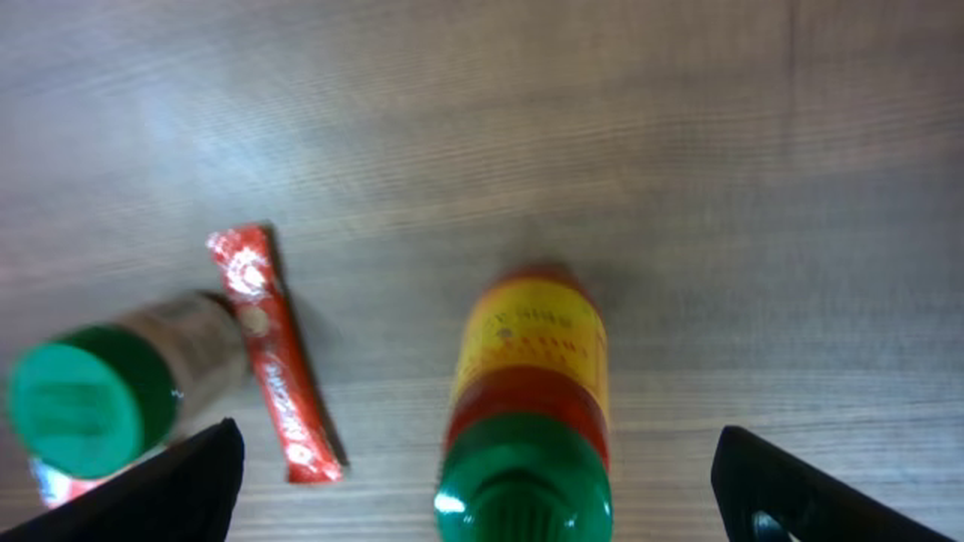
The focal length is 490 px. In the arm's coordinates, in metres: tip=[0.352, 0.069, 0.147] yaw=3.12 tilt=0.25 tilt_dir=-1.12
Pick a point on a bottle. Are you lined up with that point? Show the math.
Bottle: pixel (530, 395)
Going straight down, the gripper lands at: (490, 384)
Gap right in the picture ≈ 0.010 m
Gap up in the picture ≈ -0.002 m
Picture right, in the arm's axes = (cos(yaw), sin(yaw)) = (cos(3.12), sin(3.12)) = (-1.000, 0.022)
Picture up, in the arm's axes = (-sin(yaw), cos(yaw)) = (-0.022, -1.000)
Move = gap right × picture right + gap up × picture up = 0.010 × (-1.000, 0.022) + (-0.002) × (-0.022, -1.000) = (-0.010, 0.002) m
Target = tip + move = (0.352, 0.069) + (-0.010, 0.002) = (0.342, 0.071) m
Distance to move = √((-0.010)² + 0.002²) = 0.010 m
Lined up (within 0.02 m)? 0.010 < 0.02, so yes
